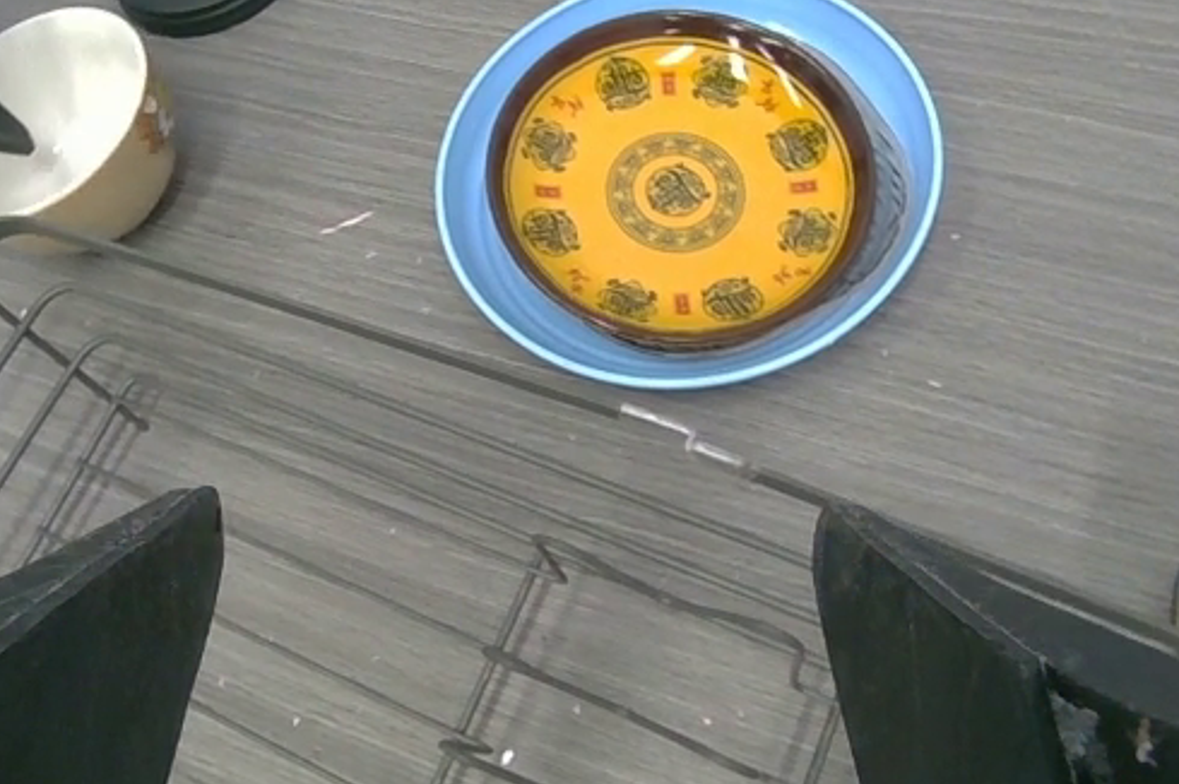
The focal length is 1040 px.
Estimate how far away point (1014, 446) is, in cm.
37.1
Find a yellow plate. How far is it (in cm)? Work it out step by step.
Pixel: (677, 145)
Edges: (489, 180), (872, 180)
Apparent span = 872 - 489 = 383 px
Real span ≈ 14.9 cm
Depth = focal length · real span / apparent span = 1040 · 14.9 / 383 = 40.5 cm
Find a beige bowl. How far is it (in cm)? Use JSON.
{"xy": [61, 66], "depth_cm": 46.6}
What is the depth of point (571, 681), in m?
0.369
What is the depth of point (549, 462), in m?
0.402
